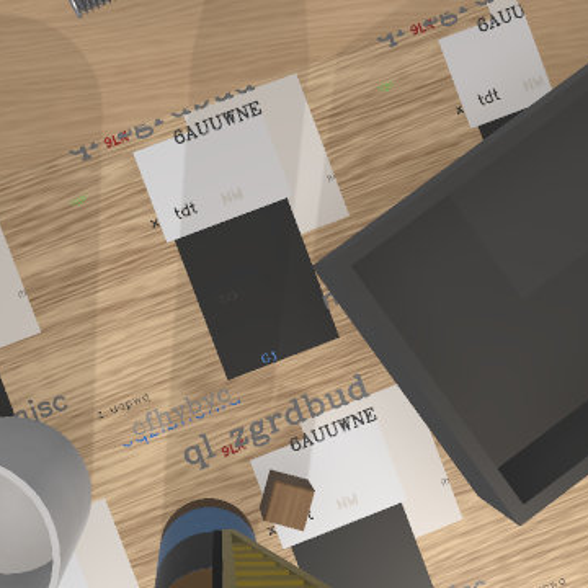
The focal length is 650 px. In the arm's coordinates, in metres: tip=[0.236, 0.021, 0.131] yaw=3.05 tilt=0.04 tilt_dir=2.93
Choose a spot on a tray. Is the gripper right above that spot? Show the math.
Tray: pixel (569, 263)
Spot straight below the gripper: (146, 389)
Error right in the image ≈ 0.234 m
Error up in the image ≈ 0.067 m
Image right, in the arm's axes = (cos(yaw), sin(yaw)) = (cos(3.05), sin(3.05)) = (-0.996, 0.091)
Image up, in the arm's axes = (-sin(yaw), cos(yaw)) = (-0.091, -0.996)
Move = error right * image right + error up * image up = 0.234 * (-0.996, 0.091) + 0.067 * (-0.091, -0.996) = (-0.239, -0.045) m
Target = tip + move = (0.236, 0.021) + (-0.239, -0.045) = (-0.003, -0.024) m
Distance to move = sqrt((-0.239)^2 + (-0.045)^2) = 0.243 m
Lined up (within 0.02 m)? 0.243 >= 0.02, so no
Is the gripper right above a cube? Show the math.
Cube: pixel (286, 500)
Spot straight below the gripper: (146, 389)
Error right in the image ≈ 0.073 m
Error up in the image ≈ -0.055 m
Image right, in the arm's axes = (cos(yaw), sin(yaw)) = (cos(3.05), sin(3.05)) = (-0.996, 0.091)
Image up, in the arm's axes = (-sin(yaw), cos(yaw)) = (-0.091, -0.996)
Move = error right * image right + error up * image up = 0.073 * (-0.996, 0.091) + (-0.055) * (-0.091, -0.996) = (-0.068, 0.061) m
Target = tip + move = (0.236, 0.021) + (-0.068, 0.061) = (0.168, 0.082) m
Distance to move = sqrt((-0.068)^2 + 0.061^2) = 0.091 m
Lined up (within 0.02 m)? 0.091 >= 0.02, so no
